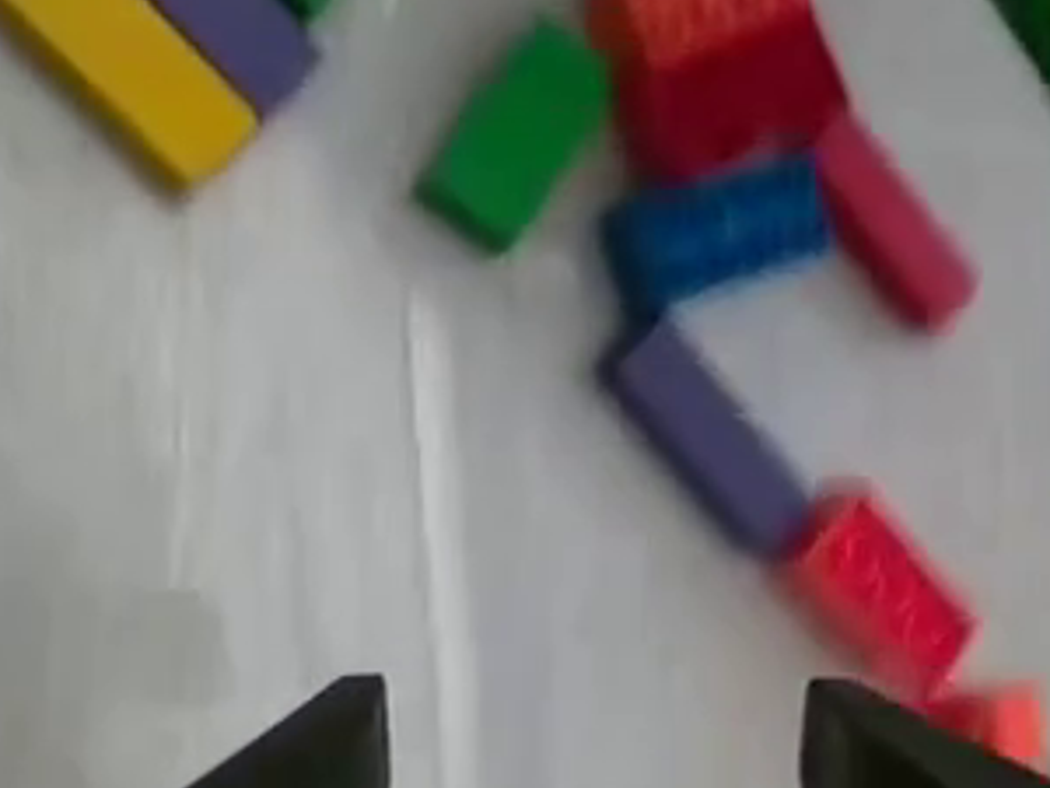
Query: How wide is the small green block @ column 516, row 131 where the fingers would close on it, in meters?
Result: 0.034 m or so.
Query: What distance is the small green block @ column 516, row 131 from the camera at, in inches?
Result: Close to 12.2 in.
